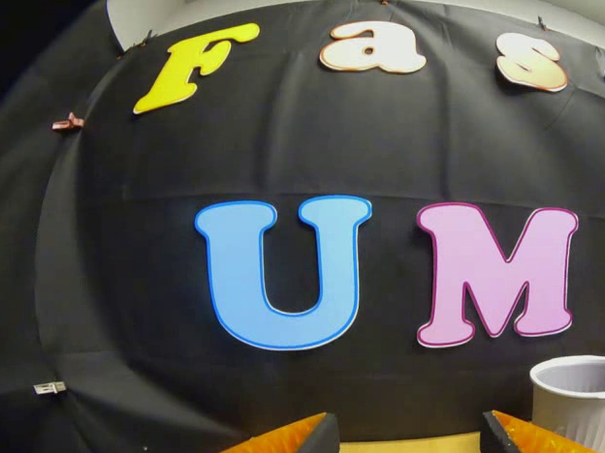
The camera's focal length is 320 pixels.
measured depth of pixel <208, 398>: 21.3 inches
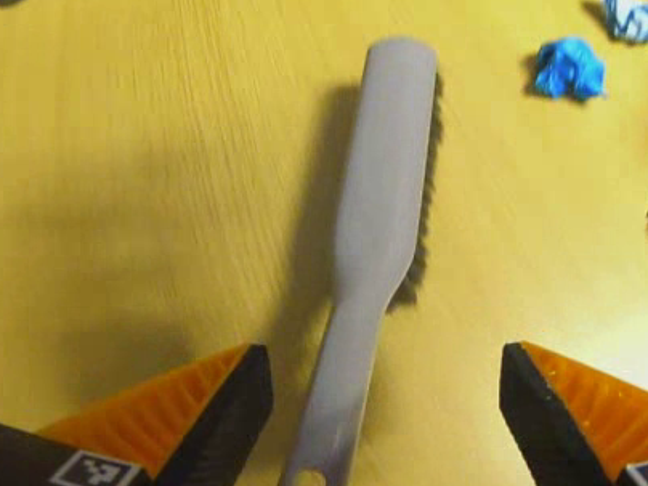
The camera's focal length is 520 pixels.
measured depth of pixel <69, 36>: 13.4 inches
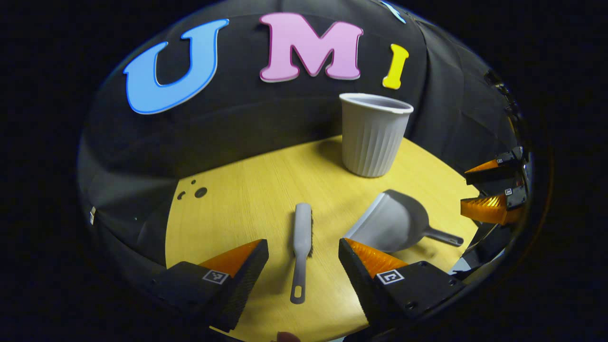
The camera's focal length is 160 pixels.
measured depth of pixel <288, 204>: 16.1 inches
